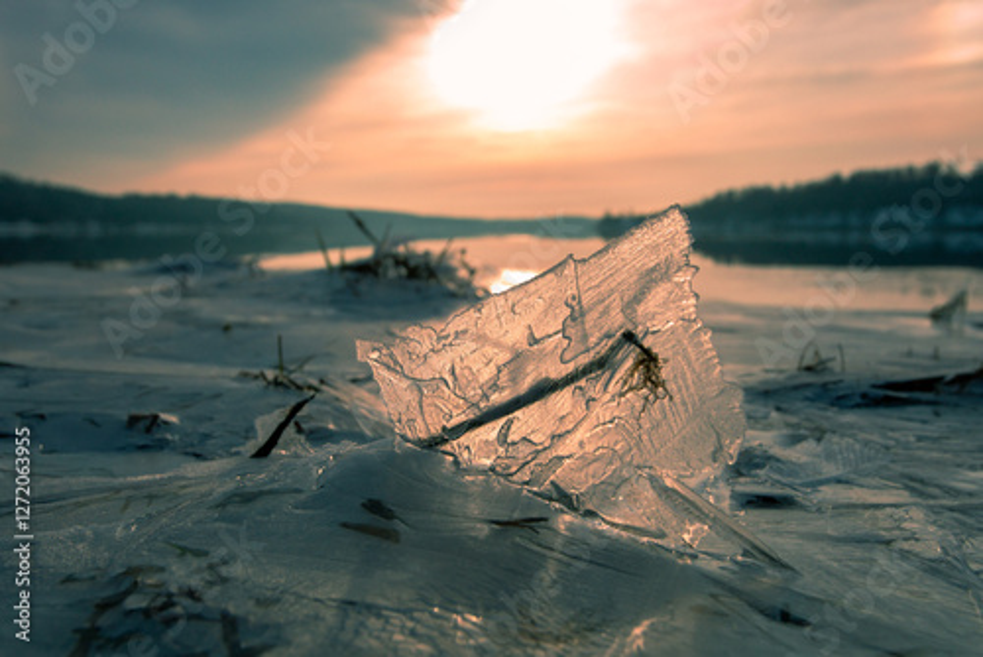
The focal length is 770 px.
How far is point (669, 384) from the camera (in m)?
0.484
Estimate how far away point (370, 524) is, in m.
0.410
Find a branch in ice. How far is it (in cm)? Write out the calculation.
Position in the image: (561, 384)
Edges: (419, 441), (657, 357)
Apparent span = √((657 - 419)² + (441 - 357)²) = 252 px
True span ≈ 15.2 cm
Distance = focal length · true span / apparent span = 770 · 15.2 / 252 = 46.4 cm
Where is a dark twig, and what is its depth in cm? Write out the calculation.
Position in the image: (280, 429)
Edges: (256, 457), (315, 394)
Apparent span = √((315 - 256)² + (457 - 394)²) = 86 px
True span ≈ 6.4 cm
Distance = focal length · true span / apparent span = 770 · 6.4 / 86 = 57.3 cm
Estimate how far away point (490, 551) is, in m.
0.404
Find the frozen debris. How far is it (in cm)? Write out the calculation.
Position in the image: (582, 390)
Edges: (358, 343), (744, 421)
Apparent span = √((744 - 358)² + (421 - 343)²) = 394 px
True span ≈ 24.6 cm
Distance = focal length · true span / apparent span = 770 · 24.6 / 394 = 48.1 cm
